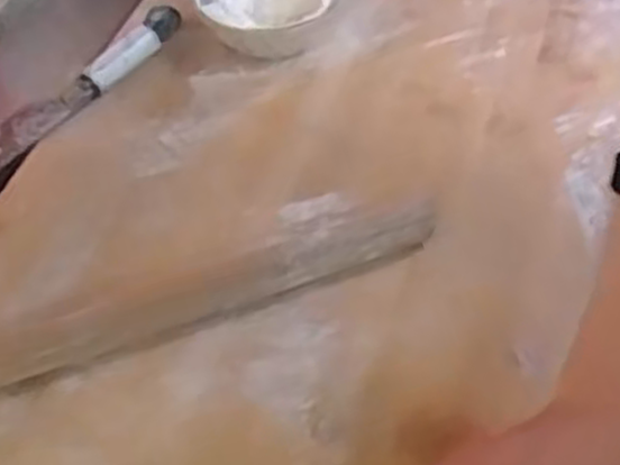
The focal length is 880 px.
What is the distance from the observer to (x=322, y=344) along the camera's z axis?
52.3 centimetres

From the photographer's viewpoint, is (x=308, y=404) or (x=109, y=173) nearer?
(x=308, y=404)

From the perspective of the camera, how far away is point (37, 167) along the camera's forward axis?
24.24 inches

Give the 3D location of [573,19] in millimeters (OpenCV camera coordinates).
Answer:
(200, -162, 673)

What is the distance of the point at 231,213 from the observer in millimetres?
577

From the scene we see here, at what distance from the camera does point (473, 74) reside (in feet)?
2.14

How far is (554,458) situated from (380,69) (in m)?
0.35

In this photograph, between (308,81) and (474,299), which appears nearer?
(474,299)

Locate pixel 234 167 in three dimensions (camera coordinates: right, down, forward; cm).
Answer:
(-5.2, -4.4, 60.3)

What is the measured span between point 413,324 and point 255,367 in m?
0.10

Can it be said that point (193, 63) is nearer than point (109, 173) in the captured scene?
No

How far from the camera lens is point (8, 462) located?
0.48 m

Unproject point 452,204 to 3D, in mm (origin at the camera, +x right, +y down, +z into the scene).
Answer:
(92, -18, 582)

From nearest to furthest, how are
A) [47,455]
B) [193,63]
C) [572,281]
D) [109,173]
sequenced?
[47,455]
[572,281]
[109,173]
[193,63]

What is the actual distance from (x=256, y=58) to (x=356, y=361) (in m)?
0.26

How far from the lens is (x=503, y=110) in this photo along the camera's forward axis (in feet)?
2.06

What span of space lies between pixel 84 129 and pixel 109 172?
4.5 centimetres

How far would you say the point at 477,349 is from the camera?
516mm

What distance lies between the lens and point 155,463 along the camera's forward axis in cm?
48.3

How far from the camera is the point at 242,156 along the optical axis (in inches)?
24.07

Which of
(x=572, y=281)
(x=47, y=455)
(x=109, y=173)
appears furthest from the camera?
(x=109, y=173)

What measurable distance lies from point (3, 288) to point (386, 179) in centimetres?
26.0

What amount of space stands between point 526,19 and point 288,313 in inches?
12.34
